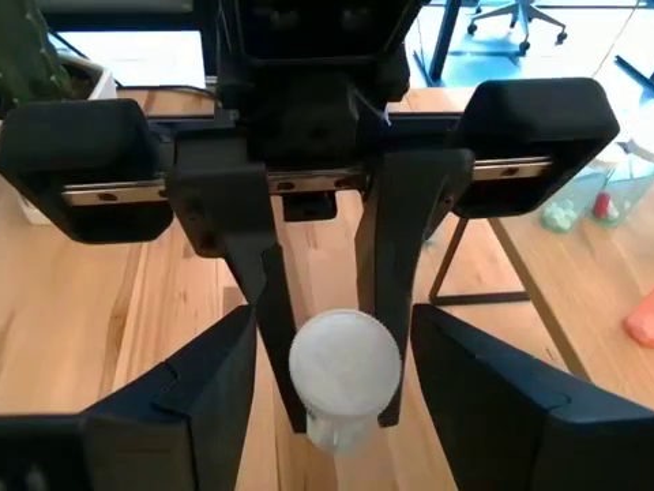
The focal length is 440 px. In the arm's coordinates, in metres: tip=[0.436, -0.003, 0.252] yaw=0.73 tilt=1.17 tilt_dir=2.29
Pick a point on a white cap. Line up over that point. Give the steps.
White cap: at (346, 366)
Going straight down, the gripper lands at: (341, 320)
Offset right in the image: about 0.000 m
Offset up in the image: about -0.013 m
Image right, in the arm's axes = (cos(yaw), sin(yaw)) = (cos(0.73), sin(0.73)) = (0.745, 0.667)
Image up, in the arm's axes = (-sin(yaw), cos(yaw)) = (-0.667, 0.745)
Move = offset right * image right + offset up * image up = 0.000 * (0.745, 0.667) + (-0.013) * (-0.667, 0.745) = (0.009, -0.010) m
New position = tip + move = (0.436, -0.003) + (0.009, -0.010) = (0.445, -0.013) m
Distance to move = sqrt(0.009^2 + (-0.010)^2) = 0.013 m
Lined up before moving (within 0.02 m)? 0.013 < 0.02, so yes
